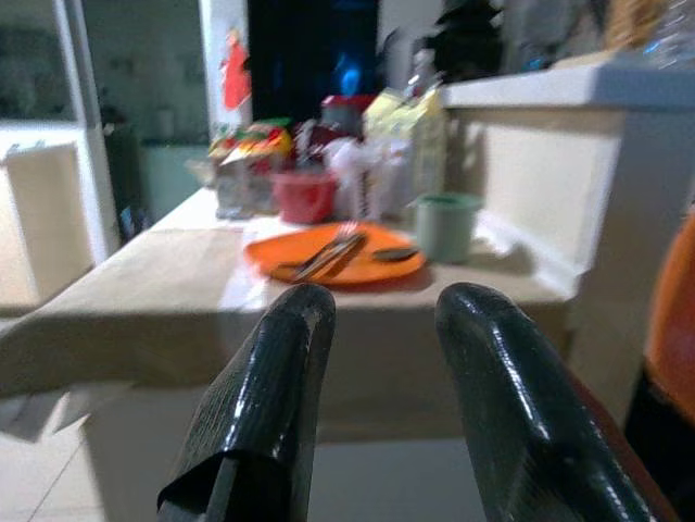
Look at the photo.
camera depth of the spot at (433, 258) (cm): 58.1
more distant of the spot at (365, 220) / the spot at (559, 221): spot at (365, 220)
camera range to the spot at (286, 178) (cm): 76.5
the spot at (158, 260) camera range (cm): 58.8
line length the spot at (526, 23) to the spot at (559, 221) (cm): 60.8
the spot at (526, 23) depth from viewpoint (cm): 91.0
